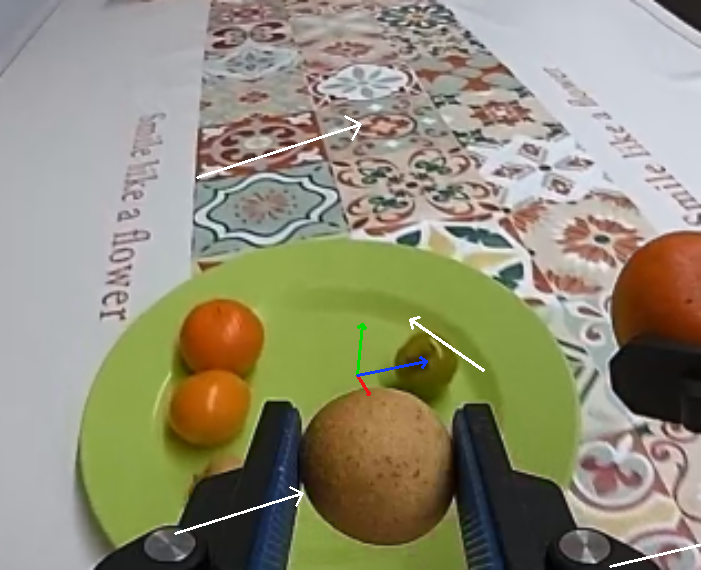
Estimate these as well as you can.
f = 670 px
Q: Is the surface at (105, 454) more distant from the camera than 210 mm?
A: Yes
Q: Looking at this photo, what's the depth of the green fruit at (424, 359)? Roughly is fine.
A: About 292 mm
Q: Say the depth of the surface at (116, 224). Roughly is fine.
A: About 443 mm
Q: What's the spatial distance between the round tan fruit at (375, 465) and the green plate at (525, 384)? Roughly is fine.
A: About 198 mm
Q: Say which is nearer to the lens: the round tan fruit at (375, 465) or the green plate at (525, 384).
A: The round tan fruit
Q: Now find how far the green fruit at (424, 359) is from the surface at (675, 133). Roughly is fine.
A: About 355 mm
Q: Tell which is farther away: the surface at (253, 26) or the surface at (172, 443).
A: The surface at (253, 26)
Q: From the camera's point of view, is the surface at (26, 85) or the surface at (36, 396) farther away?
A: The surface at (26, 85)
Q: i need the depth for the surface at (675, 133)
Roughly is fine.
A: About 501 mm
